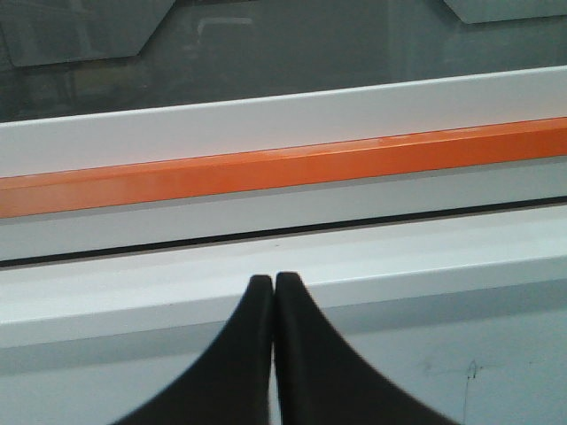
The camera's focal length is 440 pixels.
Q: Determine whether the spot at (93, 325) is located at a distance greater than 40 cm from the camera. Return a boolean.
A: False
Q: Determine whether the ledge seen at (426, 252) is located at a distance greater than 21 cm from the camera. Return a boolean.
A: True
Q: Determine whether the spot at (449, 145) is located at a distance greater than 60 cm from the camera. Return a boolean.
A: False
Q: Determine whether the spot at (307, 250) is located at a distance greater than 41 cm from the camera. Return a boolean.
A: False
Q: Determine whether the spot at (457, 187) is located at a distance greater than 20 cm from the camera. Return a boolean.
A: True
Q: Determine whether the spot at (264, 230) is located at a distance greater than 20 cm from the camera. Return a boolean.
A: True
